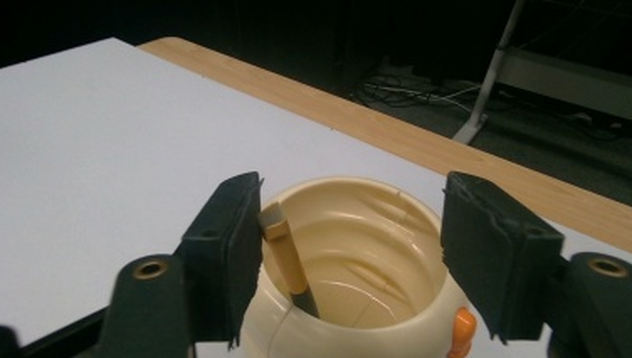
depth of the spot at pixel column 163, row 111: 40.6 cm
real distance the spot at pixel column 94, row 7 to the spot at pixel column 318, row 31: 77.4 cm
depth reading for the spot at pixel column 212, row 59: 56.2 cm
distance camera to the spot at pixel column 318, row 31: 145.7 cm
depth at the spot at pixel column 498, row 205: 7.6 cm
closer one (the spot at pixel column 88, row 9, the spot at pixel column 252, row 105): The spot at pixel column 252, row 105
